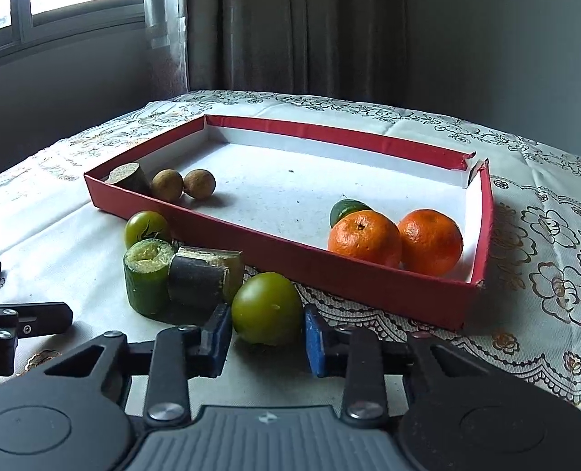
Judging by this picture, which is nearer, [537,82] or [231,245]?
[231,245]

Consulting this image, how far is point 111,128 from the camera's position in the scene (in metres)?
0.517

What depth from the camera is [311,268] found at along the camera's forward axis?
7.22 inches

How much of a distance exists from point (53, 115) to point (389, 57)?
114.4 cm

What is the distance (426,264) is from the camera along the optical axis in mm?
186

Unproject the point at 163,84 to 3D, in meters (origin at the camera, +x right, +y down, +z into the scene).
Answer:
(-0.323, -0.391, 0.772)

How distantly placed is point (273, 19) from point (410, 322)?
2.821 ft

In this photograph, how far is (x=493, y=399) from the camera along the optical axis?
55 millimetres

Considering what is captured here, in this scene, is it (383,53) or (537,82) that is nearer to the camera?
(537,82)

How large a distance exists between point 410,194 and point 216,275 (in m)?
0.196

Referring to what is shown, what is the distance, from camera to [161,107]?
59.4 cm

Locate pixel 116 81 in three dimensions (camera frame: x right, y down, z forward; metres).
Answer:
(-0.465, -0.421, 0.765)

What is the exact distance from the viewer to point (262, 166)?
1.100 ft

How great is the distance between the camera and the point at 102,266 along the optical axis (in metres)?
0.212

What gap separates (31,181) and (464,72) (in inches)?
48.38

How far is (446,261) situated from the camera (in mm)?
183

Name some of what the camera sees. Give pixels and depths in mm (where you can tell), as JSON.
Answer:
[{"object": "red tray", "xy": [360, 280], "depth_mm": 173}, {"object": "desk", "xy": [390, 391]}, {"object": "round green fruit", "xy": [267, 307], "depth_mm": 130}]

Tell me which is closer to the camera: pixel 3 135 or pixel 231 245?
pixel 231 245
